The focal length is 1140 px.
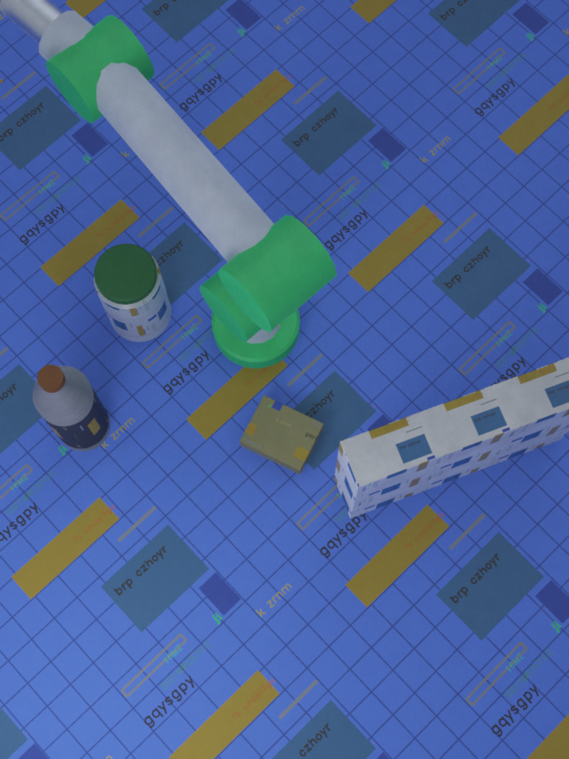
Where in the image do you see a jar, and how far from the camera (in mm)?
[132, 292], 1397 mm

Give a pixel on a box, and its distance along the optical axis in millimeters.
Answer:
[453, 439], 1289 millimeters

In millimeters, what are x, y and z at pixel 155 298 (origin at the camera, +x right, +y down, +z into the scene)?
(-162, -102, 1427)

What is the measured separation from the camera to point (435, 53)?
65.52 inches

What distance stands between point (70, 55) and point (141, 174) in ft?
0.932

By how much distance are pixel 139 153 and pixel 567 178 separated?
0.632m

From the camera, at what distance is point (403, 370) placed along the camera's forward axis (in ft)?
4.998

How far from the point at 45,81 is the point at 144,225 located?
276mm

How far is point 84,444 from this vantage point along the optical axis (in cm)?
146.2

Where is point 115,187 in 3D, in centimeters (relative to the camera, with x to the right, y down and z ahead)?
(-23.9, -27.0, 160.6)

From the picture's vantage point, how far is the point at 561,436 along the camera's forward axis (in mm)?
1475

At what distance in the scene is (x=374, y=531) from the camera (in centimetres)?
146.0

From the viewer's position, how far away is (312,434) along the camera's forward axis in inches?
57.90

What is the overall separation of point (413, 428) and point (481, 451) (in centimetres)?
11.2

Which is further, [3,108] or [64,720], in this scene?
[3,108]

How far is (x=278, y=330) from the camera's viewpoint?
1505 millimetres

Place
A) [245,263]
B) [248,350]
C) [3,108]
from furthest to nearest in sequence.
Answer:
[3,108] > [248,350] > [245,263]

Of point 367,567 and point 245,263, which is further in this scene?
point 367,567

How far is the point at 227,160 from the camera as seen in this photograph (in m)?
1.617
